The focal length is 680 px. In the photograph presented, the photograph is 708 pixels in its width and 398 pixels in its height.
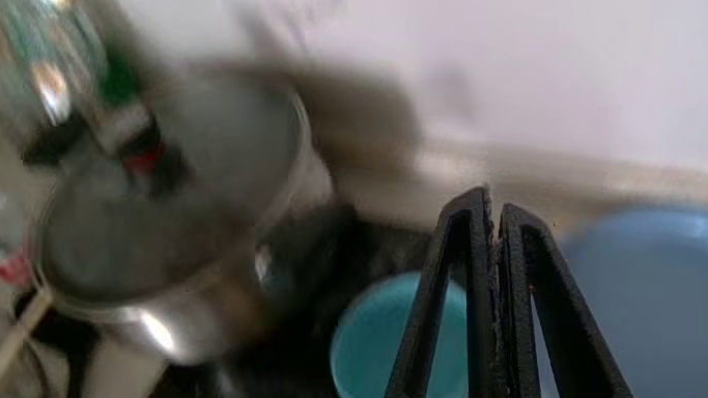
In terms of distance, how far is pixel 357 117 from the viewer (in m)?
0.66

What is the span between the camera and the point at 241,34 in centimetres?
64.5

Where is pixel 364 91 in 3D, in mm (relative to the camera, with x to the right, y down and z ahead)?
(11, -97, 625)

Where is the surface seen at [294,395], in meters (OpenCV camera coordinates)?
(-0.045, 0.155, 0.528)

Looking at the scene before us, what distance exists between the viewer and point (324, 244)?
0.56m

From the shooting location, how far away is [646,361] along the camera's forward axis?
44.5 cm

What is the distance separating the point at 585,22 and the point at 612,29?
19mm

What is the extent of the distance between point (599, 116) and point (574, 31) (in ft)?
0.27

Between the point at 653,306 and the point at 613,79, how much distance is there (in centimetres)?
17.1

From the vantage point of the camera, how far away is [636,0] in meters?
0.43

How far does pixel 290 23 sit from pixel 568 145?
26.2 centimetres

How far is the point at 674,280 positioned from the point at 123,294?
397mm

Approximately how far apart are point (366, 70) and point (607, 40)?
21.6 centimetres

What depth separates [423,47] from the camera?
1.824 ft

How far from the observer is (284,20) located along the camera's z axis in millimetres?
600

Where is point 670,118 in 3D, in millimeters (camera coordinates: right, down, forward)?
(240, -61, 491)

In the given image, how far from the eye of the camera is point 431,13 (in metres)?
0.53

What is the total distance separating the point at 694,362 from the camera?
17.08 inches
